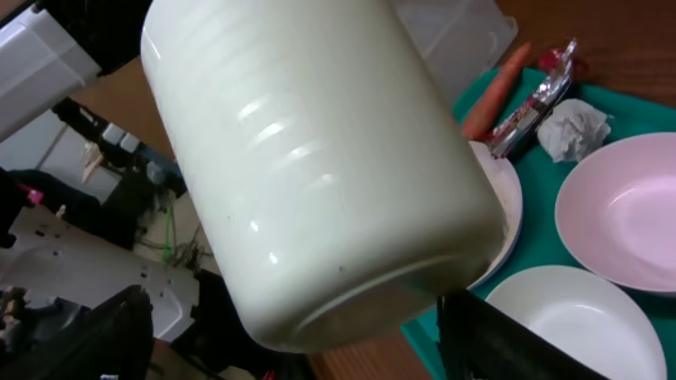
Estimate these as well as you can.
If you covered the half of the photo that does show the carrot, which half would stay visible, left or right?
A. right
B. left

B

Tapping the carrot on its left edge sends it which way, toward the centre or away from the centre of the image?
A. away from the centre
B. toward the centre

A

